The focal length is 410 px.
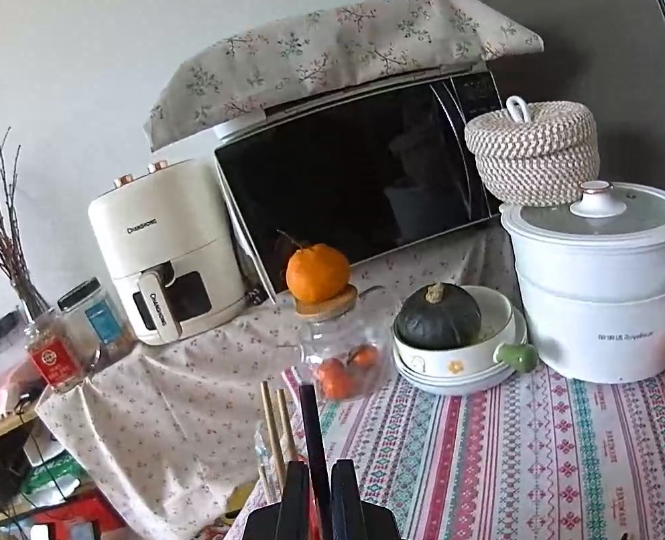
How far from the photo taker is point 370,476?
0.382 m

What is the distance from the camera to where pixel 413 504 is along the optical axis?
1.086 ft

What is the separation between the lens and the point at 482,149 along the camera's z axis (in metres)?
0.434

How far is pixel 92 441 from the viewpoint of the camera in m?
0.647

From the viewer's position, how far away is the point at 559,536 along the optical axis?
24.5 cm

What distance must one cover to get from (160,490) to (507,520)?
62.6 centimetres

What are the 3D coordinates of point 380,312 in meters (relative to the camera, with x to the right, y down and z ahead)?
(0.064, 0.056, 0.548)

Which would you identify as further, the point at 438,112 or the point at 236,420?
the point at 236,420

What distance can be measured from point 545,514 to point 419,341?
0.234 metres

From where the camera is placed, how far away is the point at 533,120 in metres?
0.448

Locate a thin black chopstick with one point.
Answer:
(314,433)

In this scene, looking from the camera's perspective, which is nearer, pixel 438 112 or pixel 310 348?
pixel 310 348

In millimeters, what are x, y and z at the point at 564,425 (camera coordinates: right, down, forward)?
(241, 145, 353)

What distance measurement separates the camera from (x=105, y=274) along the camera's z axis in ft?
2.378

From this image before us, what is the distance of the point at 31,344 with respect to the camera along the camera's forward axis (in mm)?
612

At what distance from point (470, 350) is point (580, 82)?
1.796 feet

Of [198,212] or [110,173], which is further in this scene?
[110,173]

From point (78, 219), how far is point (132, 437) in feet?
1.668
